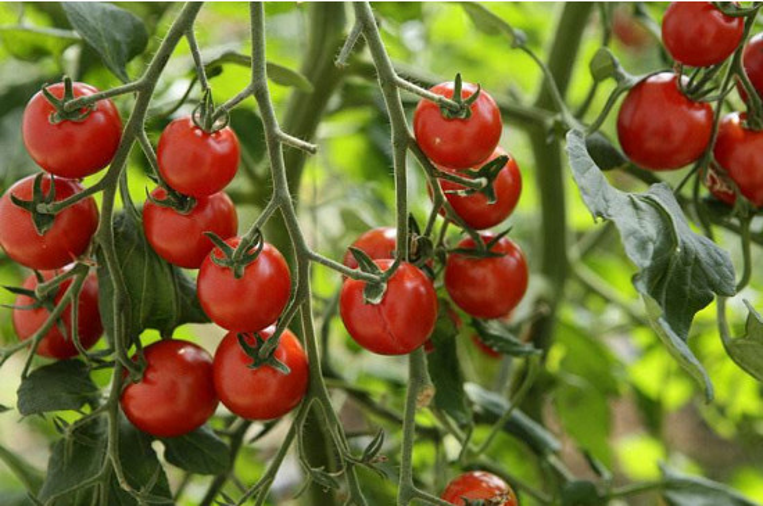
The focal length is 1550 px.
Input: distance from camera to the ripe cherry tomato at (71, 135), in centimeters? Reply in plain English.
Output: From the viewpoint of this photo, the ripe cherry tomato at (71, 135) is 43.9 cm away.
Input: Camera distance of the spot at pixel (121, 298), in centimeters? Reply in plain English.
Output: The distance from the camera to the spot at pixel (121, 298) is 45.7 cm.
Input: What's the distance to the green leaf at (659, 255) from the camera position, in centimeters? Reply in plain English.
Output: The estimated depth of the green leaf at (659, 255) from the camera is 43.1 cm.
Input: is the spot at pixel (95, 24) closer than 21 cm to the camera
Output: no
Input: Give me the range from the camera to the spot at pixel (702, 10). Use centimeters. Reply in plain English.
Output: The z-distance from the camera to the spot at pixel (702, 10) is 48.8 cm.
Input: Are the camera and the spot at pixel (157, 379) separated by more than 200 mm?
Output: yes
